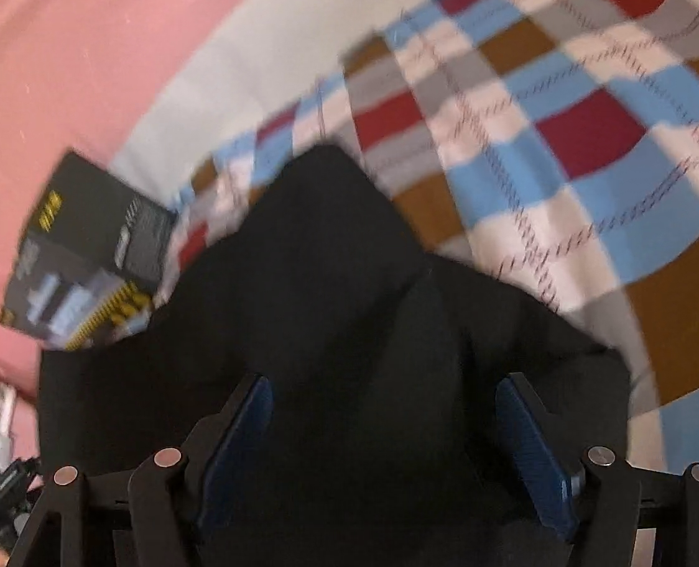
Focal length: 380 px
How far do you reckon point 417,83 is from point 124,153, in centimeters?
That's roughly 51 cm.
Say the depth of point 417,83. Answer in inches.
That's 14 in.
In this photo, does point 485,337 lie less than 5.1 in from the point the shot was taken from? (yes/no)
no
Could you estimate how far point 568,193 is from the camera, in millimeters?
Around 207 mm.
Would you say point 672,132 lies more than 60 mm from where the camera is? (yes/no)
yes
